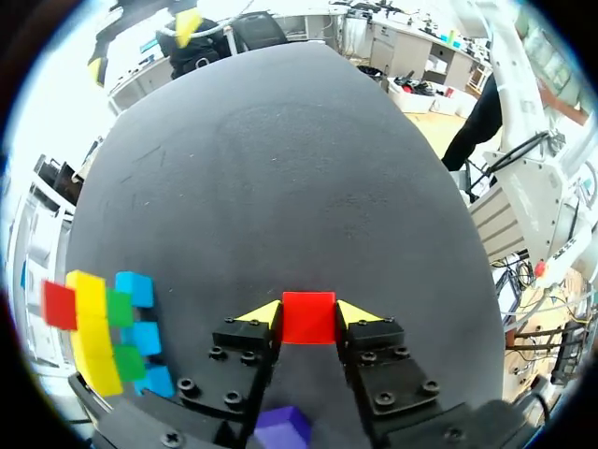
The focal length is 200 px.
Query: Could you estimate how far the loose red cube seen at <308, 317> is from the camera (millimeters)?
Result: 103
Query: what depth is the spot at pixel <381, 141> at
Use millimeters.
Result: 196
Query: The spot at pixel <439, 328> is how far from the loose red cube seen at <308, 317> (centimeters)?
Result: 11.6
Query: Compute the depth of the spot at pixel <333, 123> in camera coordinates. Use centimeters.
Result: 20.9
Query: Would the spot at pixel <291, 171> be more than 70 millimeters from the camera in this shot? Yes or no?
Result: Yes
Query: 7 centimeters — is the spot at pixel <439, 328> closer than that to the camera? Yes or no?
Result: No
